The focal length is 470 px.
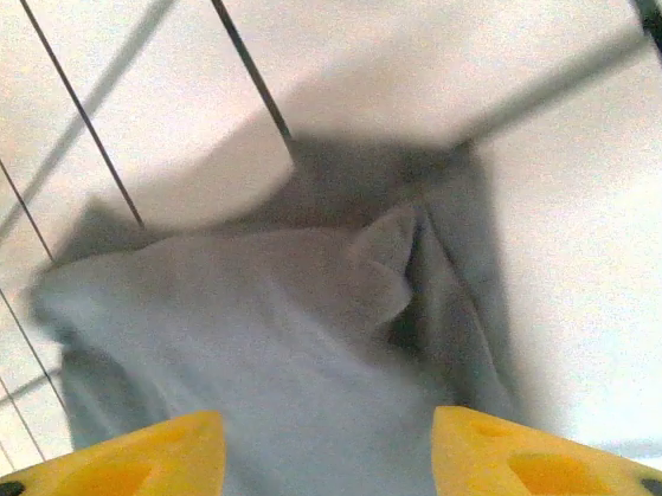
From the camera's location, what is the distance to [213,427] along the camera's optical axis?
0.085m

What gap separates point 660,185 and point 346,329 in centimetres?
9.4

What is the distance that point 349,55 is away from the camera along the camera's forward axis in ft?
0.469

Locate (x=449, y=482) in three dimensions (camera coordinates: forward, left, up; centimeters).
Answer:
(8.1, -2.1, -4.1)

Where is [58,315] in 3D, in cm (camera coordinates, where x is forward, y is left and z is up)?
(24.1, 14.4, -3.6)

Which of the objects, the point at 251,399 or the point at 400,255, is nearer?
the point at 400,255

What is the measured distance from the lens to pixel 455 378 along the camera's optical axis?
0.154 meters

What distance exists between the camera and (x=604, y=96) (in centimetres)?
11.3

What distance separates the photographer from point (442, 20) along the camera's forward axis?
4.99 inches

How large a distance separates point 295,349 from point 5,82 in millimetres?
227

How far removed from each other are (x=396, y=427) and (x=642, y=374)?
0.076 meters

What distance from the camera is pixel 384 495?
17.3cm

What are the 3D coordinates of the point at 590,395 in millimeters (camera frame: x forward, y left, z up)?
(134, -74, -43)

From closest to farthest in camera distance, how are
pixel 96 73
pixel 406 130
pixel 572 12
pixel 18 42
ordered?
pixel 572 12 → pixel 406 130 → pixel 96 73 → pixel 18 42

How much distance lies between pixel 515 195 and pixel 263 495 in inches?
6.30

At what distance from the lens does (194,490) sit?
7.3 centimetres

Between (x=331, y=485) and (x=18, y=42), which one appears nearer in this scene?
(x=331, y=485)

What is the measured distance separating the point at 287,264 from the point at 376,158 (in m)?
0.047

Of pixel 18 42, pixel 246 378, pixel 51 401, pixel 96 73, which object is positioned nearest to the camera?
pixel 246 378

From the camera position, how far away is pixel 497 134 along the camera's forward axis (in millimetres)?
128

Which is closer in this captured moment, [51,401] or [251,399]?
[251,399]

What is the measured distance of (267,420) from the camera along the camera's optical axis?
7.33 inches

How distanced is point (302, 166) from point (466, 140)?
57 mm
